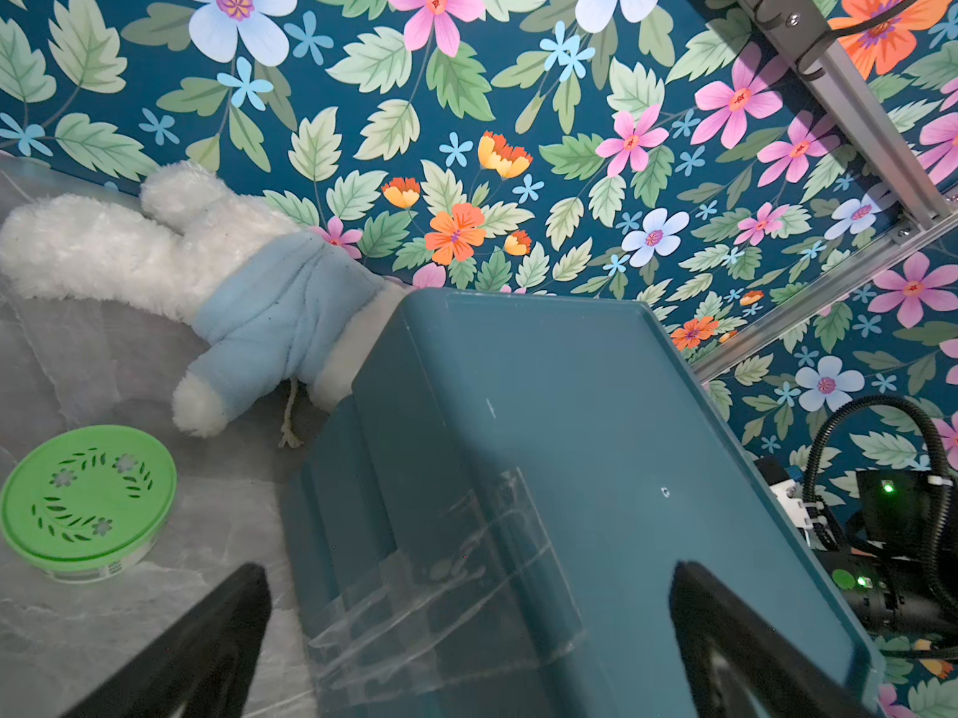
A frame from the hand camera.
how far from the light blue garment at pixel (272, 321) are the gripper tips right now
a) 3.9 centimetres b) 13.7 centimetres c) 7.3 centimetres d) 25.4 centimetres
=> d) 25.4 centimetres
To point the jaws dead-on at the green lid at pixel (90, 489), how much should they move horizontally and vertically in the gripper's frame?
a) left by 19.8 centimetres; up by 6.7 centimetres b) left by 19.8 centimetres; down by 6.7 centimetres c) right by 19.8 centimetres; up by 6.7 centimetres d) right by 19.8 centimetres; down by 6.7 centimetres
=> b) left by 19.8 centimetres; down by 6.7 centimetres
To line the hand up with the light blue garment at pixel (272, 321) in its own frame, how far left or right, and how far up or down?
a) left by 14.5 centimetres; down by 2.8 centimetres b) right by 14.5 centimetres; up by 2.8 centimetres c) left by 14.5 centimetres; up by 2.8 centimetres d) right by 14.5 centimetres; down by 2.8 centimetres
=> a) left by 14.5 centimetres; down by 2.8 centimetres
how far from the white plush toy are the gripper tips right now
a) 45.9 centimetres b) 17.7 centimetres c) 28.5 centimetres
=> c) 28.5 centimetres
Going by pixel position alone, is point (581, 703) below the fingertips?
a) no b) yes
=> b) yes
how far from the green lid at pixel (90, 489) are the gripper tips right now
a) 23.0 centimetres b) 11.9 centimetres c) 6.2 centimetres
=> a) 23.0 centimetres
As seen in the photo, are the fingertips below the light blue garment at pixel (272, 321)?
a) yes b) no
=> a) yes
